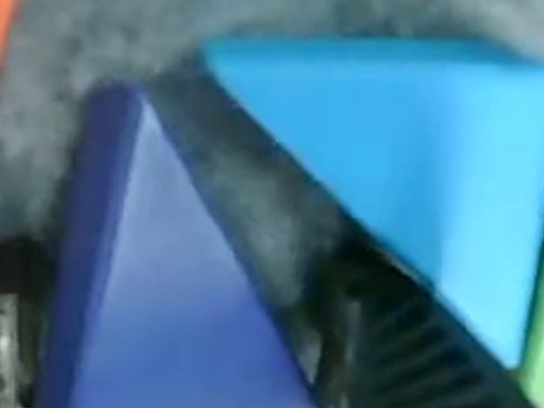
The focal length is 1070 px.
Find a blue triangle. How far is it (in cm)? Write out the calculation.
Pixel: (431, 136)
Edge pixels: (353, 215), (512, 53)
Apparent size = sqrt((512 - 353)^2 + (215 - 53)^2) = 227 px
Physical size: about 2.2 cm
Distance = focal length * physical size / apparent size = 1070 * 2.2 / 227 = 10.4 cm
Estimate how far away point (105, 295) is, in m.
0.10
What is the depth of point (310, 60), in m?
0.10
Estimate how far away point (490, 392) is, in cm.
9.4
